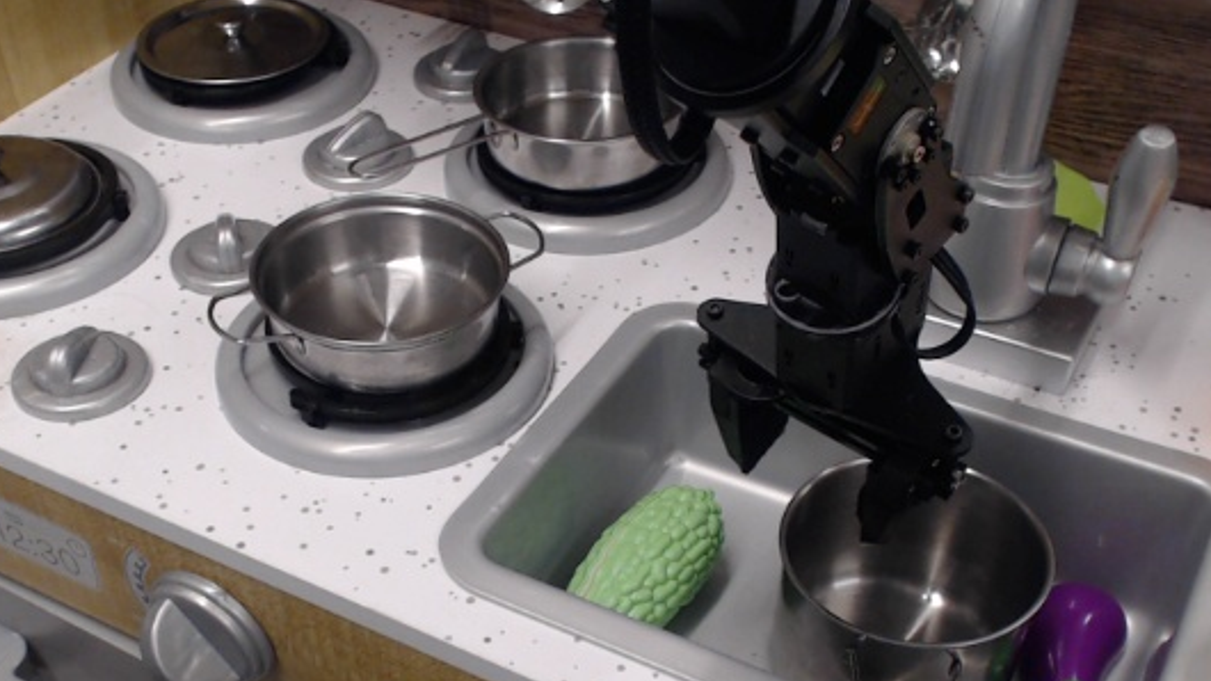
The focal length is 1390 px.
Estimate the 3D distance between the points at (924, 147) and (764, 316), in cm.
11.8
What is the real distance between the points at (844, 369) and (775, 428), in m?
0.093
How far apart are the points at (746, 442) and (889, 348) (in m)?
0.073
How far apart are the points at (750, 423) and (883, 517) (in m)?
0.059
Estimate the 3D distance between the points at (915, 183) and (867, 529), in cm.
15.1
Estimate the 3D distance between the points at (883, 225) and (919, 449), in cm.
10.1
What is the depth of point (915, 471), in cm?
44.7
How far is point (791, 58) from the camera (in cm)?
28.8
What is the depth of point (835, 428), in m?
0.467
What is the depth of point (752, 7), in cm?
27.7
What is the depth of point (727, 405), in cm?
48.2
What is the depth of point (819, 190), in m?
0.388
